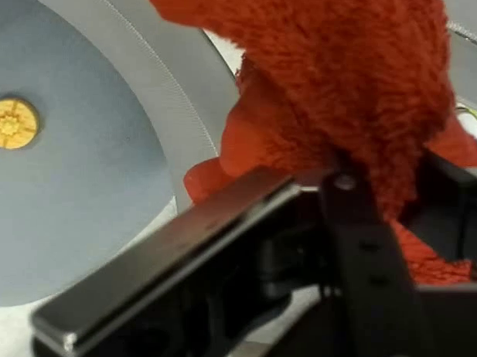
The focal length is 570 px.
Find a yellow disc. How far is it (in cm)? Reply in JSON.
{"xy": [9, 117], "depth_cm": 79.1}
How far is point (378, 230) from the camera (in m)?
0.10
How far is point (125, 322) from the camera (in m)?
0.09
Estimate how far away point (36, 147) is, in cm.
81.7
